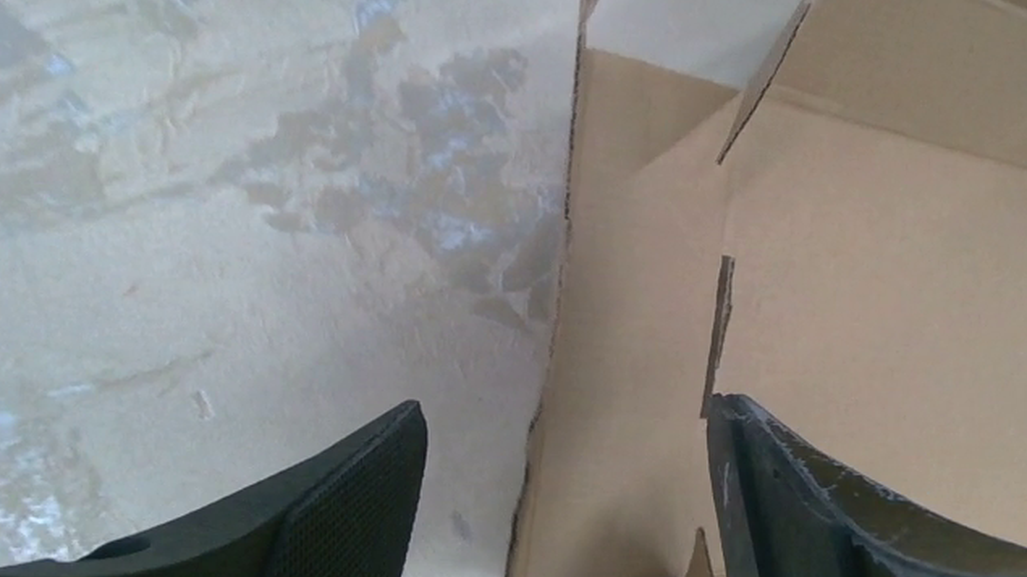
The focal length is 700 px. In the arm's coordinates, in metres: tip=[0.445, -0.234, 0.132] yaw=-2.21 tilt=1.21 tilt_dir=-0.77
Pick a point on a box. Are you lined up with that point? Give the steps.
Box: at (967, 175)
Spot straight below the gripper: (487, 462)
Offset right in the image ≈ 0.207 m
Offset up in the image ≈ 0.132 m
Image right, in the arm's axes = (cos(yaw), sin(yaw)) = (cos(-2.21), sin(-2.21)) = (-0.597, -0.803)
Image up, in the arm's axes = (-sin(yaw), cos(yaw)) = (0.803, -0.597)
Move = offset right · image right + offset up · image up = 0.207 · (-0.597, -0.803) + 0.132 · (0.803, -0.597) = (-0.018, -0.245) m
New position = tip + move = (0.445, -0.234) + (-0.018, -0.245) = (0.427, -0.479) m
Distance to move = √((-0.018)² + (-0.245)²) = 0.246 m
Lined up (within 0.02 m)? 0.246 ≥ 0.02, so no
